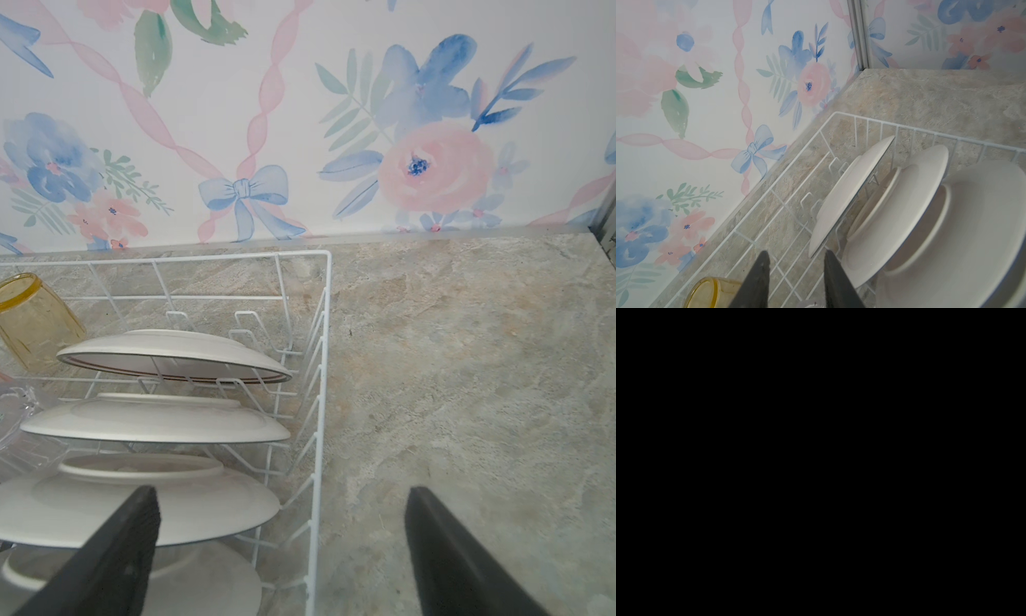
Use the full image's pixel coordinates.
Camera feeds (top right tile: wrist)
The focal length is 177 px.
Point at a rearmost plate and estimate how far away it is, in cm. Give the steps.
Location: (848, 193)
Edges: (809, 240), (879, 141)
Size in the image = √((879 − 809)² + (240 − 141)²) = 121 px
Actual size ≈ 13.7 cm
Depth = focal length × actual size ÷ size in the image = 177 × 13.7 ÷ 121 = 20.0 cm
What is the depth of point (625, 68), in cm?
29.3
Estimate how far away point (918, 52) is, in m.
0.534
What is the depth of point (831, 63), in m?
0.582
